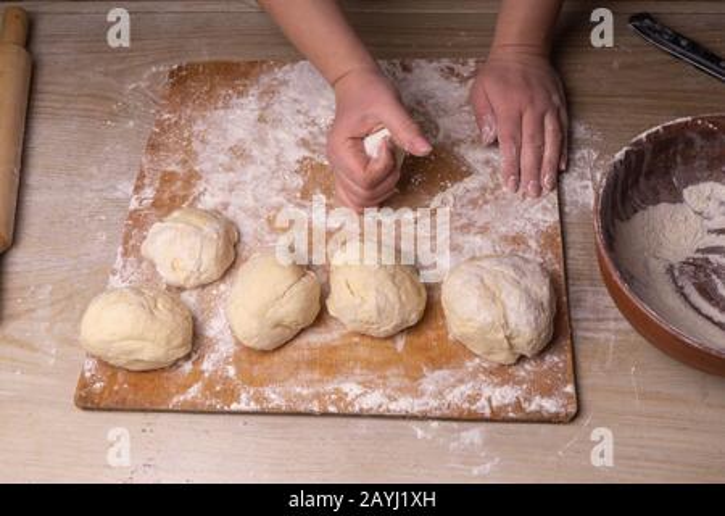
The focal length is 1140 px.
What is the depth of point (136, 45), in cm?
136.5
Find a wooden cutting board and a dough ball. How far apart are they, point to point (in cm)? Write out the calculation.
Wooden cutting board: at (284, 166), depth ≈ 124.1 cm
Dough ball: at (137, 328), depth ≈ 110.3 cm
Difference in the image plane ≈ 21.2 cm
Depth difference = 124.1 - 110.3 = 13.8 cm
Straight-line distance = √(difference in the image plane² + depth difference²) = √(21.2² + 13.8²) = 25.3 cm
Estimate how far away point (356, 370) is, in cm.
112.0
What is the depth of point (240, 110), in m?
1.284
